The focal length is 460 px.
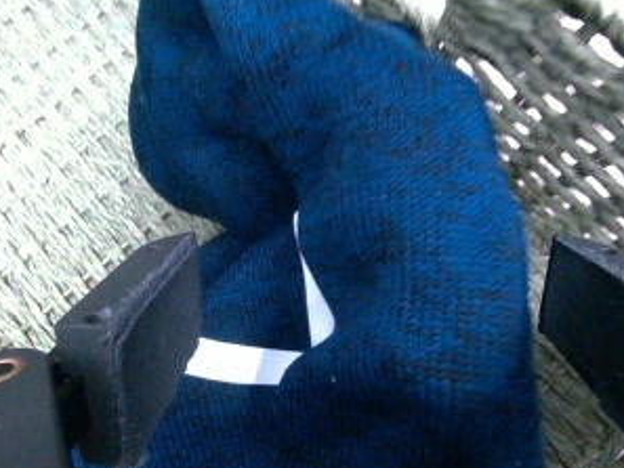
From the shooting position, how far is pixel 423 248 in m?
0.093

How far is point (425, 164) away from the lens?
97mm

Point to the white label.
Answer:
(248, 359)

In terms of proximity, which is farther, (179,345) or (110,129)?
(110,129)

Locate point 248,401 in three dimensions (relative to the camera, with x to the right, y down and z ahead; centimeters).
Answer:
(-1.4, 3.7, 10.1)

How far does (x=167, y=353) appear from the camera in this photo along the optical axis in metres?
0.081

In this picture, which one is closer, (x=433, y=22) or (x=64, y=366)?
(x=64, y=366)

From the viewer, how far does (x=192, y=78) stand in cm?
12.8

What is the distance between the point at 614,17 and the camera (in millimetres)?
85

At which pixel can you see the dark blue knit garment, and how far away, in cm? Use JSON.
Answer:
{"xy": [391, 189], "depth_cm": 9.7}

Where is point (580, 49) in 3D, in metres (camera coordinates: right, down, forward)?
(0.059, -0.041, 0.097)

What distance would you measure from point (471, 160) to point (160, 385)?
7.6 cm

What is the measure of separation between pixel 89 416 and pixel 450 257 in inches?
2.69

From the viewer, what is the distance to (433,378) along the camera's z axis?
87mm

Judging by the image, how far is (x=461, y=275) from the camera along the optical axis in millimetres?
90

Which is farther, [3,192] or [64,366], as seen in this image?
[3,192]

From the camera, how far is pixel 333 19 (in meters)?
0.109

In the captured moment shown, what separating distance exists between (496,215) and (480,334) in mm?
26

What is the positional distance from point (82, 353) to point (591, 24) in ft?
0.361
